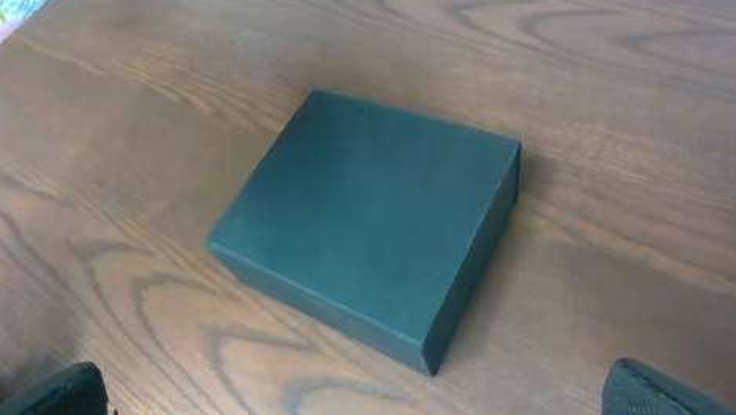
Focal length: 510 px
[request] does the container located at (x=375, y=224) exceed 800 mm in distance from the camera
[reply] No
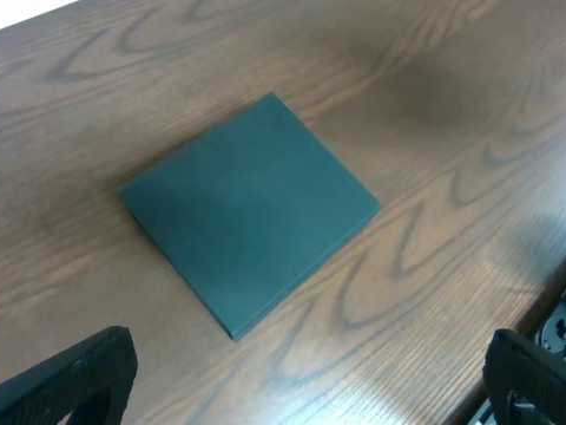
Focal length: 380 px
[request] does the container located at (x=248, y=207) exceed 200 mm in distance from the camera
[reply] Yes
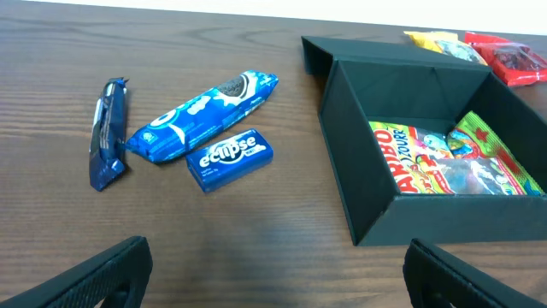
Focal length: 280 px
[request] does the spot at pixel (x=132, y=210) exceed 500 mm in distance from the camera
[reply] No
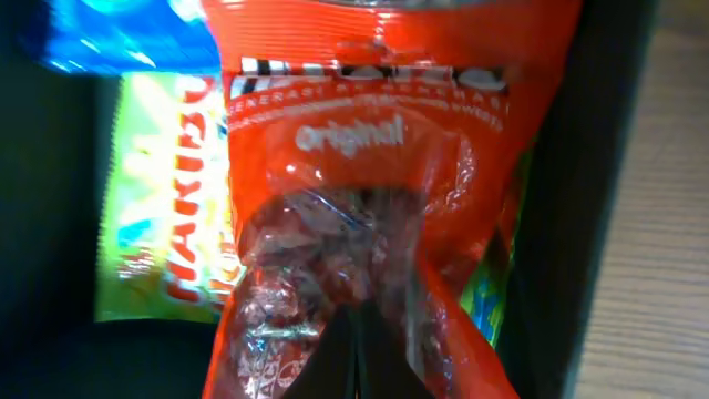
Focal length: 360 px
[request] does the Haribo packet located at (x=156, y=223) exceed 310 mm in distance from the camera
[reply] No
